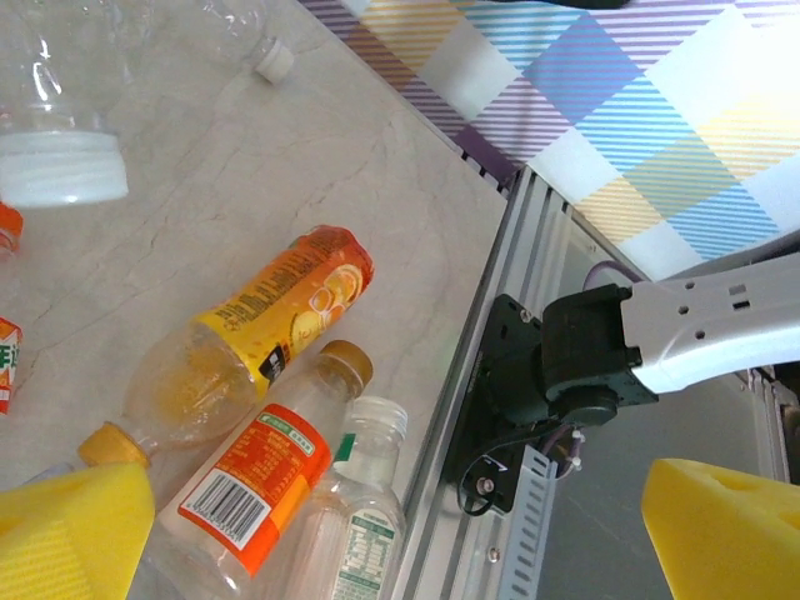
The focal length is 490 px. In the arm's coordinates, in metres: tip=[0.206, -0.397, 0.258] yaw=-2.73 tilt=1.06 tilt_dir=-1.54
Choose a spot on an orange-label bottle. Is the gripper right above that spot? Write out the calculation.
Orange-label bottle: pixel (245, 500)
Spot straight below the gripper: (181, 531)
Error right in the image ≈ 0.026 m
Error up in the image ≈ 0.015 m
Image right, in the arm's axes = (cos(yaw), sin(yaw)) = (cos(-2.73), sin(-2.73)) = (-0.916, -0.400)
Image up, in the arm's axes = (-sin(yaw), cos(yaw)) = (0.400, -0.916)
Move = error right * image right + error up * image up = 0.026 * (-0.916, -0.400) + 0.015 * (0.400, -0.916) = (-0.018, -0.024) m
Target = tip + move = (0.206, -0.397) + (-0.018, -0.024) = (0.188, -0.421) m
Distance to move = sqrt((-0.018)^2 + (-0.024)^2) = 0.030 m
Lined up (within 0.02 m)? 0.030 >= 0.02, so no
